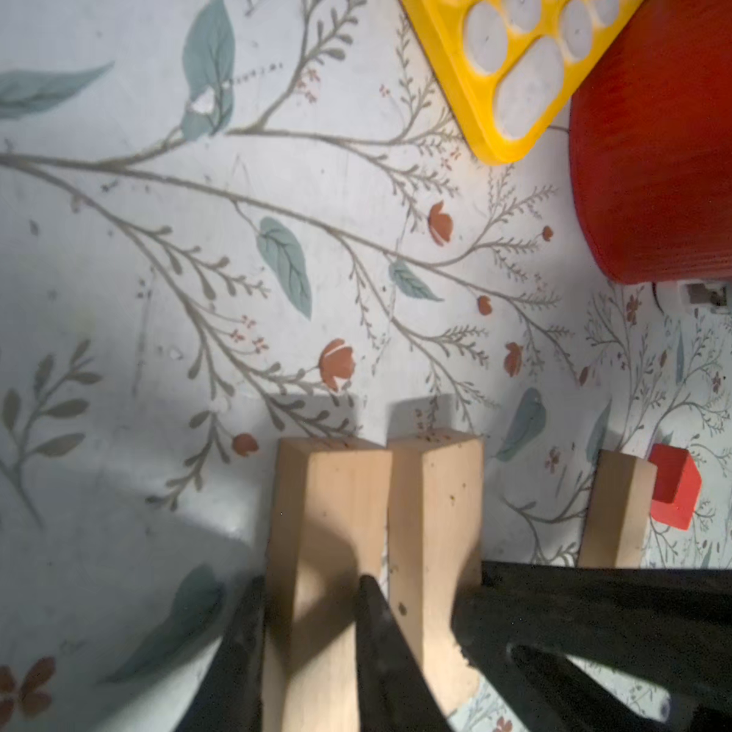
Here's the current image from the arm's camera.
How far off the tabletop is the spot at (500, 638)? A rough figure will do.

26 mm

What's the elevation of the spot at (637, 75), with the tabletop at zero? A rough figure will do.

21 mm

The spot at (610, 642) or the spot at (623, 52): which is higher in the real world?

the spot at (610, 642)

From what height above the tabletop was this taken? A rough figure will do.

88 mm

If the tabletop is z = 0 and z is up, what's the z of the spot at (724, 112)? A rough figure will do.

43 mm

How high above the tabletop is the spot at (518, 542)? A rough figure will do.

0 mm

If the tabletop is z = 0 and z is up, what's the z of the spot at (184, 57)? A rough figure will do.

0 mm

